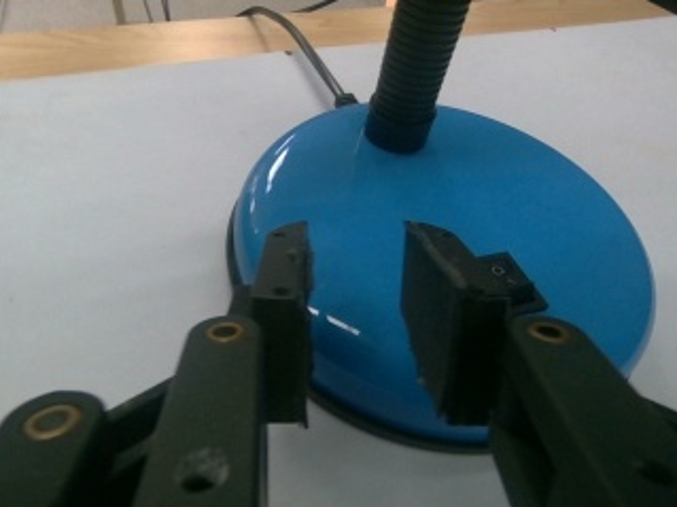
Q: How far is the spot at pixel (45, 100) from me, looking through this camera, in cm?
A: Approximately 21.1 cm
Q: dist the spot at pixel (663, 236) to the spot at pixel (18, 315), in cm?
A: Approximately 24.7 cm
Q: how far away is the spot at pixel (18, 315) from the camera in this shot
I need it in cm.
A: Approximately 13.5 cm
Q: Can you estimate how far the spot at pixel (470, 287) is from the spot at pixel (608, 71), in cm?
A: Approximately 29.8 cm
